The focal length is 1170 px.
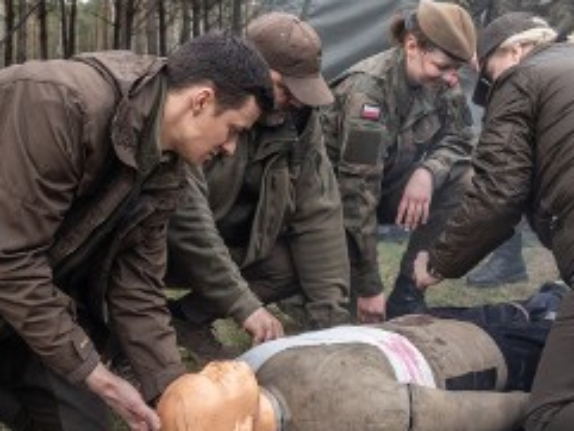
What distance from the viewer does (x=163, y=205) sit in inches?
122

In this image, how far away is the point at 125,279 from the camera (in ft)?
10.7

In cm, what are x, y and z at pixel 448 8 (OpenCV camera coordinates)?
(63, -81, 451)

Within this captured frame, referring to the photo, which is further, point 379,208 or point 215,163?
point 379,208

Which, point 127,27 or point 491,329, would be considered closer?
point 491,329

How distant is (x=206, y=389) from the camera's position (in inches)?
116

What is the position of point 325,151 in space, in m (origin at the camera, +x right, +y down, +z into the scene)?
(0.14, -0.24, 4.32)

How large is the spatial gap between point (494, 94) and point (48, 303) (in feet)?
5.09

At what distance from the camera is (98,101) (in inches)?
111

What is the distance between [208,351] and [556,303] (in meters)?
1.32

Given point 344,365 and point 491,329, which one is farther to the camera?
point 491,329

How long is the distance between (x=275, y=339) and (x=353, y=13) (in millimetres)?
3614

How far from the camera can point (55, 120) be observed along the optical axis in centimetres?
277

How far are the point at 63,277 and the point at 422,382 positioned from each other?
1.06 metres

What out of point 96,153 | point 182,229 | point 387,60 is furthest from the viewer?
point 387,60

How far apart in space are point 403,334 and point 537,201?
580 mm

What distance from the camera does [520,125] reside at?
3.49 meters

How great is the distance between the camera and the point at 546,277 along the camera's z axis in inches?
236

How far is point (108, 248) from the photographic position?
3187mm

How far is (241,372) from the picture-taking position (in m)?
3.02

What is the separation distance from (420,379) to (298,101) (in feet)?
3.61

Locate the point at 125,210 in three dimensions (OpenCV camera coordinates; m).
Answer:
(-0.42, -0.01, 3.04)

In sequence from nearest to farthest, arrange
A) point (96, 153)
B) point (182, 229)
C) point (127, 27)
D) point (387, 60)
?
point (96, 153)
point (182, 229)
point (387, 60)
point (127, 27)
